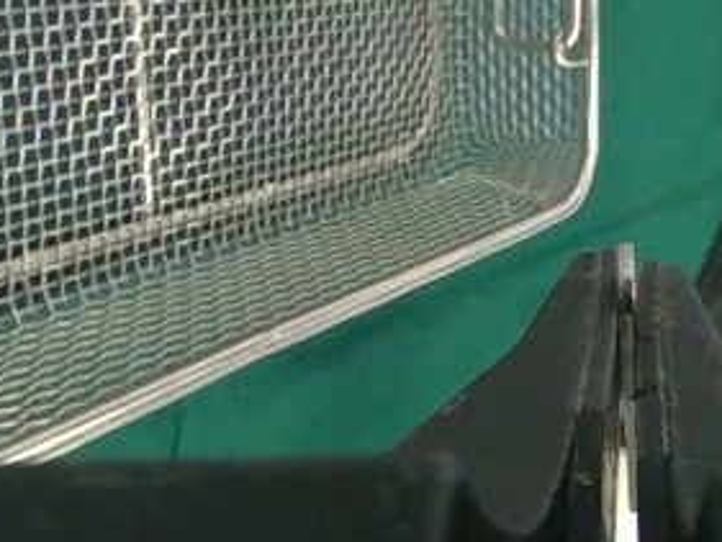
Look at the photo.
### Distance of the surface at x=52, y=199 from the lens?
about 12.9 inches

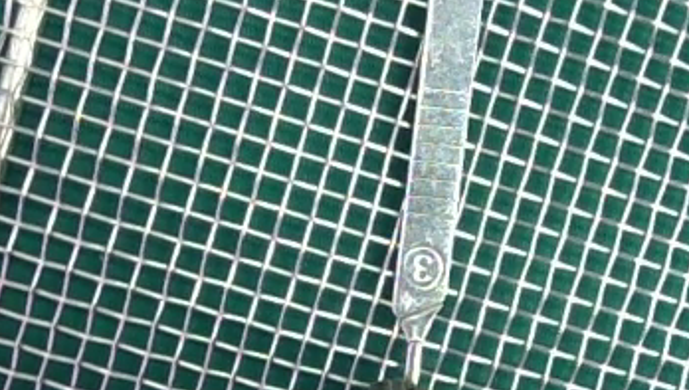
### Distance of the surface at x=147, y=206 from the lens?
about 6.0 inches

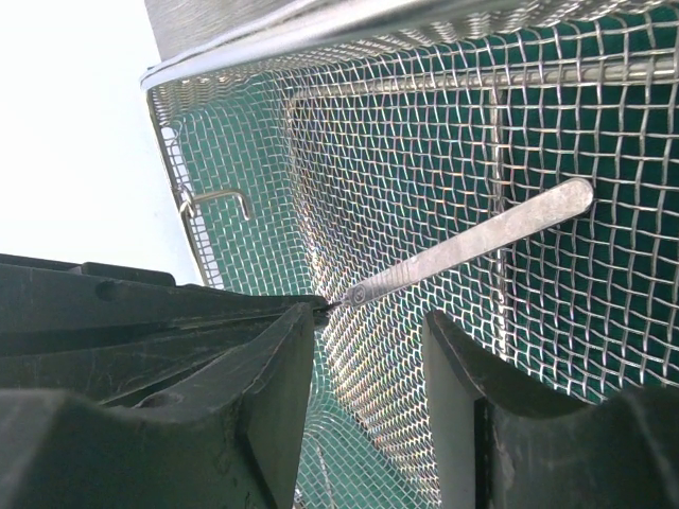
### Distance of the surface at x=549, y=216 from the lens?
about 4.5 inches

